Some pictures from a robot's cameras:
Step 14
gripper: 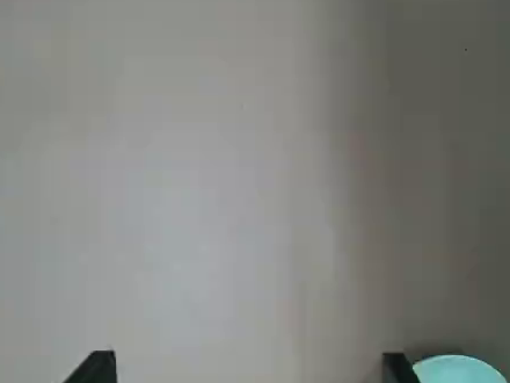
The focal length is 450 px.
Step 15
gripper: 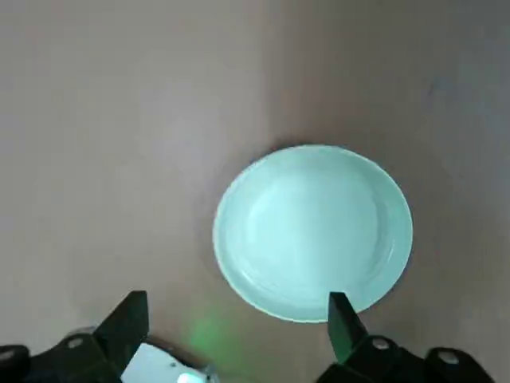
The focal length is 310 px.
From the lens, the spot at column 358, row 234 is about 12.5 in away.
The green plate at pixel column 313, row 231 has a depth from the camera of 12.6 in.
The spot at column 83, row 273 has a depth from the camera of 14.6 in.
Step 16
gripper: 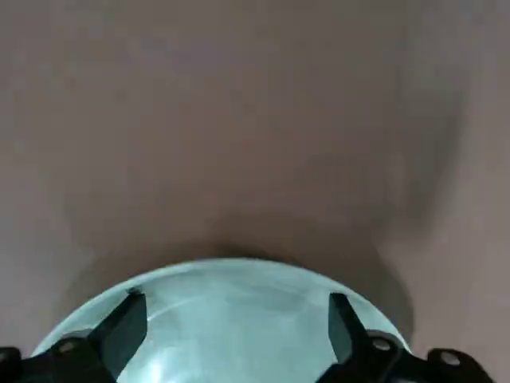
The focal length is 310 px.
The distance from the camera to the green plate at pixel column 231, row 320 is 6.0 in.
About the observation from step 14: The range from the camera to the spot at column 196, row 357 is 26.1 in.
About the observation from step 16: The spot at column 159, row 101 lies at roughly 4.5 in from the camera.
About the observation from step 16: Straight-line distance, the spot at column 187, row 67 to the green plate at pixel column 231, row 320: 4.6 in.
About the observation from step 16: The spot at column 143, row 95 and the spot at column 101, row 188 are 1.7 in apart.
